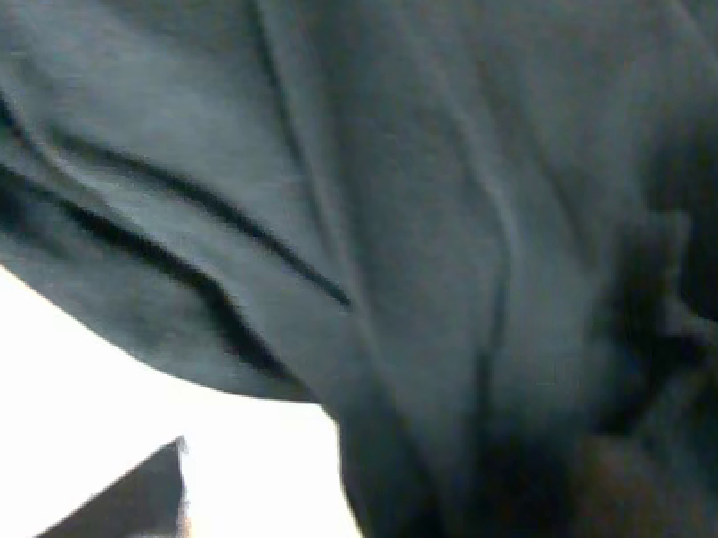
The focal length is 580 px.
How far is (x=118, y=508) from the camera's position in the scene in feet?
0.230

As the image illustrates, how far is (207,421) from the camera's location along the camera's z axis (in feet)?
0.781

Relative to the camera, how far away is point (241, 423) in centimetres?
23.8

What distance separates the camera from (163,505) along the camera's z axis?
0.081 m
